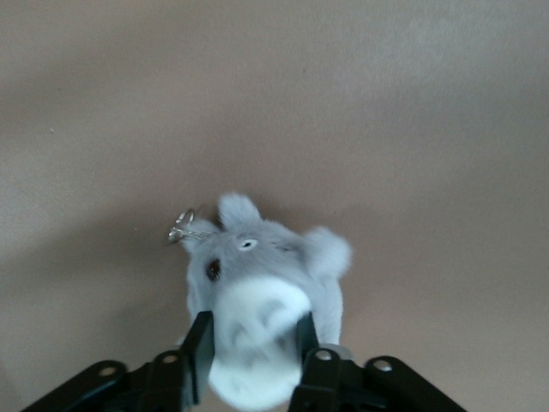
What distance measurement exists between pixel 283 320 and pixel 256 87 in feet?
0.427

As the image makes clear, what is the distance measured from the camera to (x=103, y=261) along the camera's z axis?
213 mm

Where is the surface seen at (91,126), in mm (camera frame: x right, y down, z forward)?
(-112, -49, 199)

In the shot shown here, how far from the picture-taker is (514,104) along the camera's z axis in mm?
191

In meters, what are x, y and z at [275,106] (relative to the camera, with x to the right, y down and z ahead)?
(0.000, -0.059, 0.195)

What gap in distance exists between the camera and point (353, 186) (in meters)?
0.202

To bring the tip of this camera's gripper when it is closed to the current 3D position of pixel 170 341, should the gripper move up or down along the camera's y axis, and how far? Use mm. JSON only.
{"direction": "down", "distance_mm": 30}

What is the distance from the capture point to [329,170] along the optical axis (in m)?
0.201

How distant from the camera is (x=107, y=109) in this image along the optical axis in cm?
19.7

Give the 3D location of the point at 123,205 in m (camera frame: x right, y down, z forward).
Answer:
(-0.096, -0.001, 0.207)

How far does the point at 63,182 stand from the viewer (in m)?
0.205

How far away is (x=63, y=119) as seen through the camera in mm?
199

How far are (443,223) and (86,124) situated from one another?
0.743ft

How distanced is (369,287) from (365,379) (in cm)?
11.0

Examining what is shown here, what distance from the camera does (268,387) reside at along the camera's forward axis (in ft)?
0.478

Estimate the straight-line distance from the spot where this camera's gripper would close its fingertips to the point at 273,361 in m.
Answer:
0.024

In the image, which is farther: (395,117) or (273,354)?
(395,117)

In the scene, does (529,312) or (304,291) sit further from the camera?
(529,312)

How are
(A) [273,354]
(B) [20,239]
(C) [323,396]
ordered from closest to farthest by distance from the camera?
(C) [323,396] < (A) [273,354] < (B) [20,239]

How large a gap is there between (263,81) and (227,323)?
13.3 centimetres

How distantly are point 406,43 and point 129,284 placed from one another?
22.4cm

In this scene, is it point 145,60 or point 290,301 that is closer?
point 290,301

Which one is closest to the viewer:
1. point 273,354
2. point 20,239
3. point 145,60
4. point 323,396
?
point 323,396

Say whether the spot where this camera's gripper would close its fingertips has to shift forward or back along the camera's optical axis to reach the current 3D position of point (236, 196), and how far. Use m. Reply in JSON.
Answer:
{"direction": "forward", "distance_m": 0.038}

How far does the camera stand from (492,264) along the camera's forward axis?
0.685ft

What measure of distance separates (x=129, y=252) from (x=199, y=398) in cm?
11.6

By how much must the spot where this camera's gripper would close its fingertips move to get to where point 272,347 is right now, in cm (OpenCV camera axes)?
(0.9, 0.0, -2.2)
